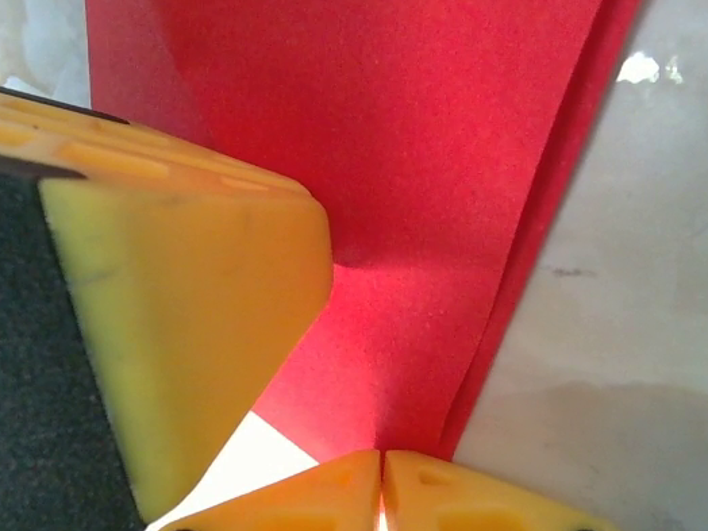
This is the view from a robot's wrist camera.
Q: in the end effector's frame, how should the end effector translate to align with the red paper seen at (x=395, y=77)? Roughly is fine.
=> right by 0 cm; up by 7 cm
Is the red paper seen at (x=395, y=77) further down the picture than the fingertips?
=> no
